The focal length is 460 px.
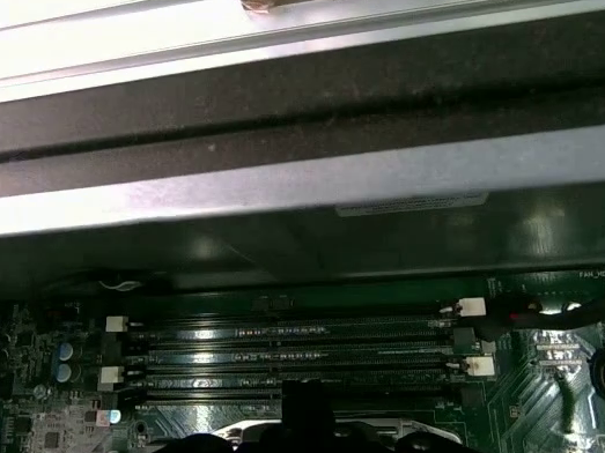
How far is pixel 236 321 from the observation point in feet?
0.651

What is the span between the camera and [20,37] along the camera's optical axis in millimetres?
285

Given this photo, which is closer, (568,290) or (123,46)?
(568,290)

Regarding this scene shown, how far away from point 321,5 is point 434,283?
16.6cm

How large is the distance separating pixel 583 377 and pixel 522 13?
6.93 inches

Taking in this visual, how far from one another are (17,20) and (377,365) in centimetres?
30.8

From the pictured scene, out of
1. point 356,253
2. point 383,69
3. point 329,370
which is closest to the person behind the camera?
point 383,69

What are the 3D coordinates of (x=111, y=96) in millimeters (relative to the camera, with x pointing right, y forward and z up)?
(-24, 55, 16)

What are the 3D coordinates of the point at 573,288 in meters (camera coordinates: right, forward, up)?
(0.105, 0.181, -0.024)

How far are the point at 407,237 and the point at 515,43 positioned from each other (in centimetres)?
7.8

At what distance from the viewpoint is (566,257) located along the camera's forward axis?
164 millimetres

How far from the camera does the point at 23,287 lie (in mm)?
187

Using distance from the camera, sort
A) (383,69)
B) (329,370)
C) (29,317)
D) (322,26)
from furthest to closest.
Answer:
(322,26)
(29,317)
(329,370)
(383,69)

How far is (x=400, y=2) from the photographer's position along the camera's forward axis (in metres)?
0.243

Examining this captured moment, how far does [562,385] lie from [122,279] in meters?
0.174

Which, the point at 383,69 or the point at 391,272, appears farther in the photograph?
the point at 391,272

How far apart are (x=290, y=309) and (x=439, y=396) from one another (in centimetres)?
6.7

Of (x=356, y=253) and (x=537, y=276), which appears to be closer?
(x=356, y=253)

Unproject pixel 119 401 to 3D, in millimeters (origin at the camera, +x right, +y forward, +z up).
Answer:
(-75, 186, -72)

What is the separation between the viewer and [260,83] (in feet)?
0.172

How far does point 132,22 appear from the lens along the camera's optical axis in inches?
10.71

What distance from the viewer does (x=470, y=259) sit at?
0.166 m

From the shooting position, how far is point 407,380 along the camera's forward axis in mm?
180
